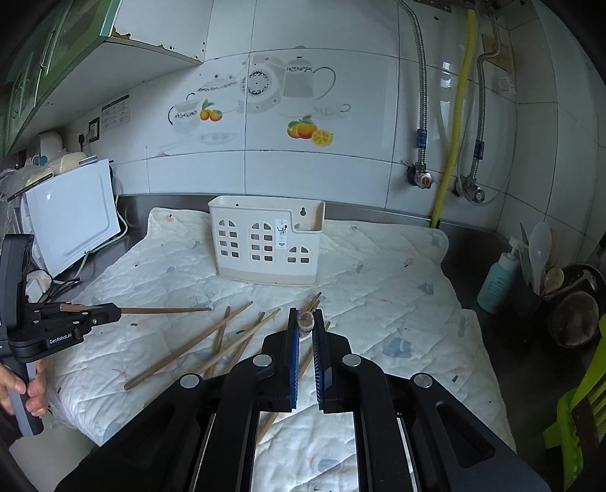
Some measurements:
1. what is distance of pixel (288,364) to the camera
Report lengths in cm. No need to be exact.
About 8 centimeters
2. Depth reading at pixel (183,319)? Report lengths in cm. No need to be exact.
About 32 centimeters
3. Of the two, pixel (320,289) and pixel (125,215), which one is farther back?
Pixel (125,215)
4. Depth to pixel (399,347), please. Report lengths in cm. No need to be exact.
About 29 centimeters
